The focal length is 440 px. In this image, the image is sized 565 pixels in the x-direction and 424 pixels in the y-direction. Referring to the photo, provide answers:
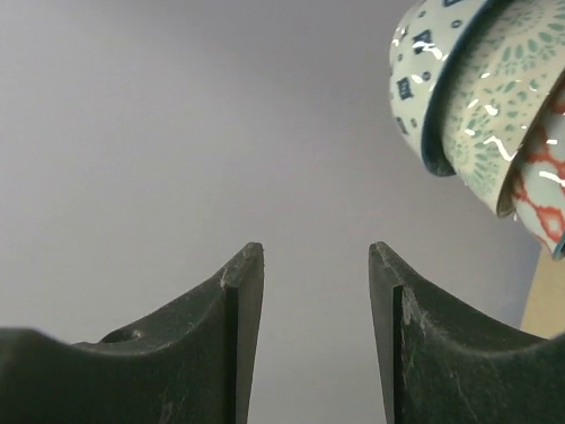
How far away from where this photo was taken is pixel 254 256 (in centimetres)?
13.0

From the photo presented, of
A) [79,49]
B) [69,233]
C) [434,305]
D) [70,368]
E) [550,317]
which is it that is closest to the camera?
[70,368]

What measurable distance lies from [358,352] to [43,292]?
15.80 inches

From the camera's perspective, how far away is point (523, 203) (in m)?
0.175

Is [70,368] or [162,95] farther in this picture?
[162,95]

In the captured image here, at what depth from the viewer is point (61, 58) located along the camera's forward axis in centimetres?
51.5

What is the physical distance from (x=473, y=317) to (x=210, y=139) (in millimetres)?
472

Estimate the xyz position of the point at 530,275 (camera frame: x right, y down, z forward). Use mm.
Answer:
(310, 80, 529)

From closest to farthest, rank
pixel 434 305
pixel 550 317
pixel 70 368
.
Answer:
pixel 70 368 → pixel 434 305 → pixel 550 317

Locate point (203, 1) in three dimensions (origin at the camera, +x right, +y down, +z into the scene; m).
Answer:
(-0.088, -0.235, 0.497)

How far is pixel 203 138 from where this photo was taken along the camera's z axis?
526 millimetres

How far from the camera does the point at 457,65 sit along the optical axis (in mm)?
186

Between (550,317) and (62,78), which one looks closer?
(550,317)

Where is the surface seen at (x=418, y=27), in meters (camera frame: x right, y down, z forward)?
(0.062, -0.084, 0.194)

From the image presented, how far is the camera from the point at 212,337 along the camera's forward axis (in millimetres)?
81

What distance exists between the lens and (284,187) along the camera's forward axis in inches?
20.97

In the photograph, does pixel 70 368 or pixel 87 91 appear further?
pixel 87 91

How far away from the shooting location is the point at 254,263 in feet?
0.410

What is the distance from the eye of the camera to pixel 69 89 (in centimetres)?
52.2

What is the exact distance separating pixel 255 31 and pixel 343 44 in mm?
101

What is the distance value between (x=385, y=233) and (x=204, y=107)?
0.263 m

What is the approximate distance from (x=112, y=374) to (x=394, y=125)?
1.646ft

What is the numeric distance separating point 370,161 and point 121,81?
30.3 centimetres
